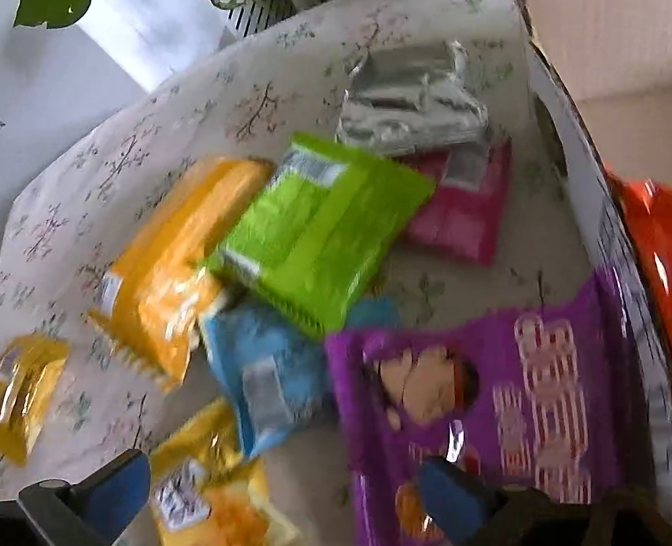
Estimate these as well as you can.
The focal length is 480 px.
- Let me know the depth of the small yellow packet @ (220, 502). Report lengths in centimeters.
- It's roughly 17.5 cm from the lens.
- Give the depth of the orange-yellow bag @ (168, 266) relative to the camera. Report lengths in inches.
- I'd estimate 8.0 in.
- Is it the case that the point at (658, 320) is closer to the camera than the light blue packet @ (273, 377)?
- Yep.
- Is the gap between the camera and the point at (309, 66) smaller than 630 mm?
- Yep.
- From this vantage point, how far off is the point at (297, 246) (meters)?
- 0.194 m or so.
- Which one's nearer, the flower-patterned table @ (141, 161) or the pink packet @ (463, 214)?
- Closer: the pink packet
